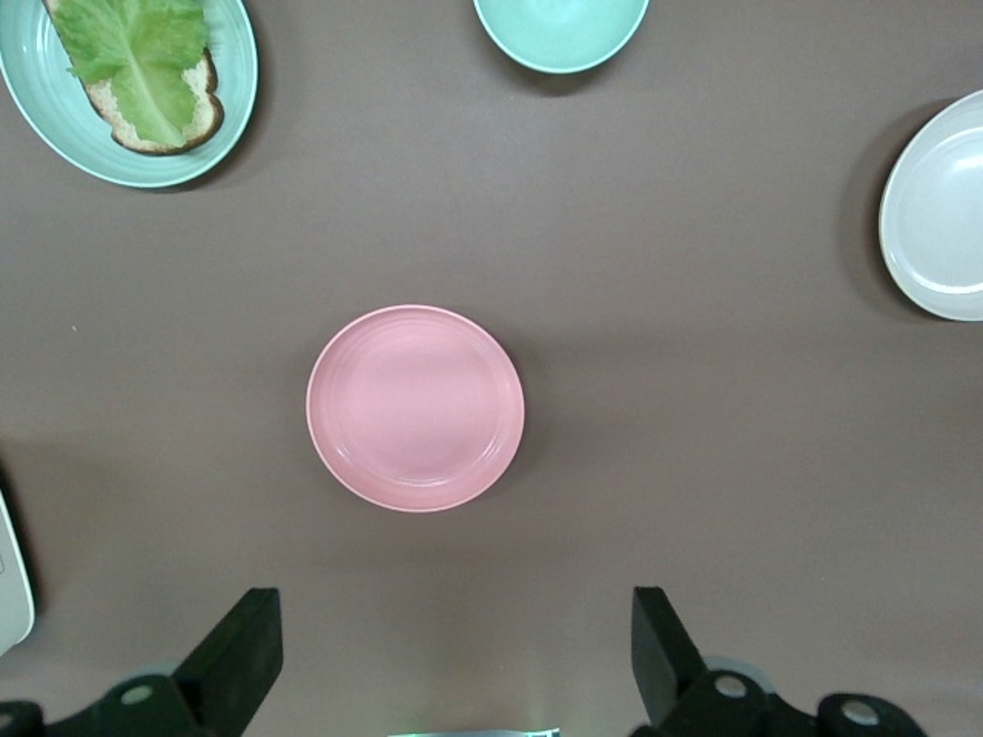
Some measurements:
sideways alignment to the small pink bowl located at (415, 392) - 6.6 cm left
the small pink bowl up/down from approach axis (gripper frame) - 1.2 cm up
